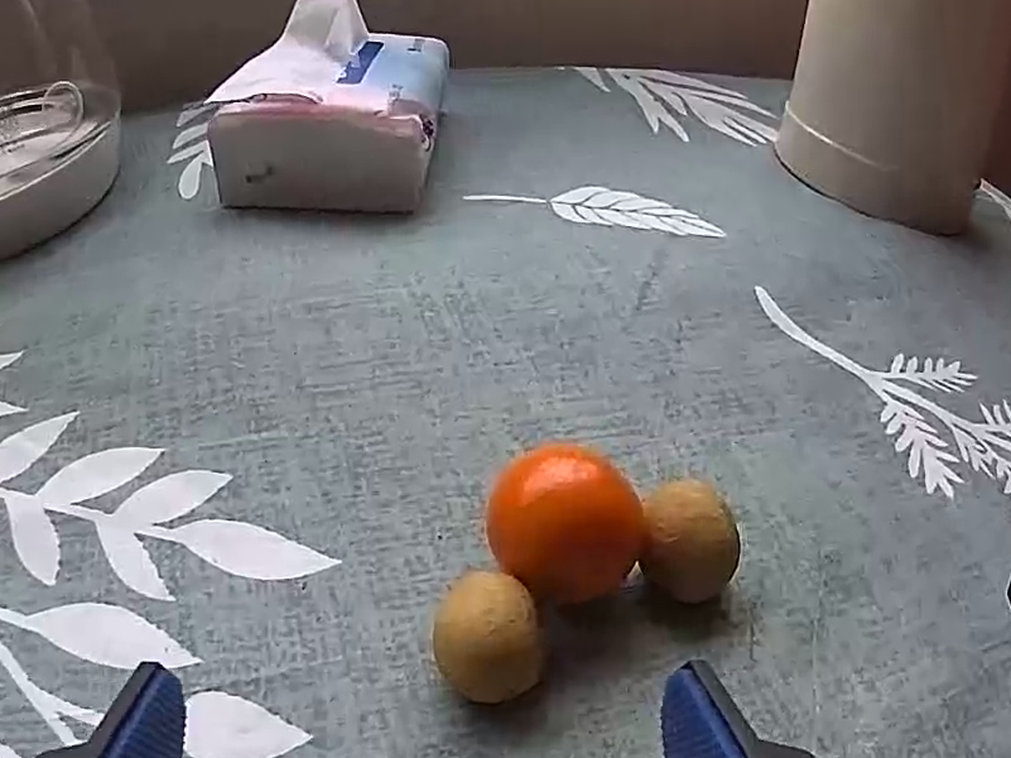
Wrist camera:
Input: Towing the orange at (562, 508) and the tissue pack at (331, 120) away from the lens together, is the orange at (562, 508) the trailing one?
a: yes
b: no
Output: a: yes
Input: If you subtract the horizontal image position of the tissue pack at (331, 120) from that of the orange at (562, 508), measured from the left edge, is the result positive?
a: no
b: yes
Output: b: yes
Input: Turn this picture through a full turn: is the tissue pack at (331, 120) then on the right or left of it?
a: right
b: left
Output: b: left
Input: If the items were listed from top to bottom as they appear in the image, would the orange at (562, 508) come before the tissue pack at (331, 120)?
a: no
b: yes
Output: a: no
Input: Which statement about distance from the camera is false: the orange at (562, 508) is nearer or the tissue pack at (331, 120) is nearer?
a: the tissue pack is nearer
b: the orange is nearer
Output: a: the tissue pack is nearer
